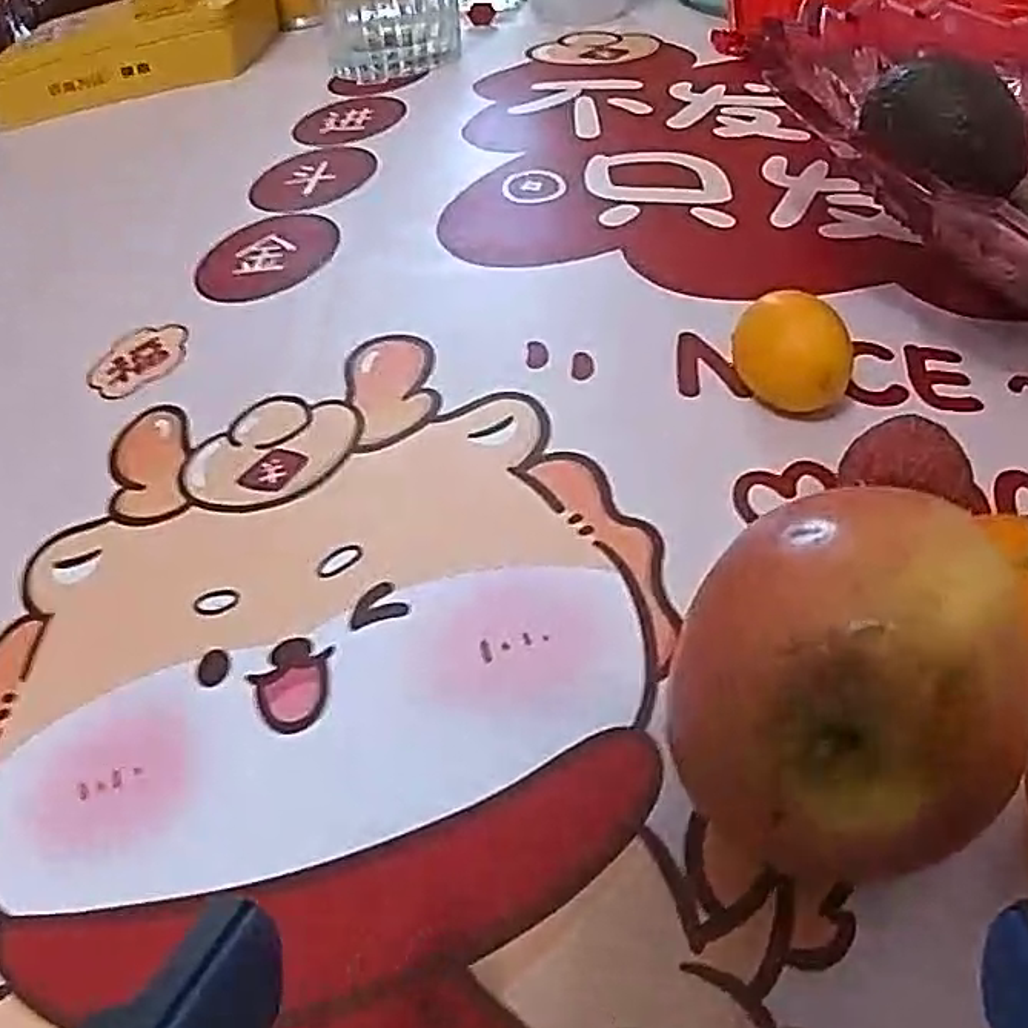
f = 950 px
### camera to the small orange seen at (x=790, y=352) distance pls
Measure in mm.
The camera is 235 mm from the small orange seen at (x=790, y=352).

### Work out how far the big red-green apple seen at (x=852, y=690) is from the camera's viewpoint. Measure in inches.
That's 5.3 in.

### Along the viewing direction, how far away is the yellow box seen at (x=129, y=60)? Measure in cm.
Roughly 42.5 cm.

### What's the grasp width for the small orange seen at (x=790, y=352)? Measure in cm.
Something like 3.2 cm.

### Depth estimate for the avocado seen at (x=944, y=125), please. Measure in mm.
It's 238 mm away.

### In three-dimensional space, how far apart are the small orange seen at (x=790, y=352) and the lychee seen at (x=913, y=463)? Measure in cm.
Approximately 4.9 cm.

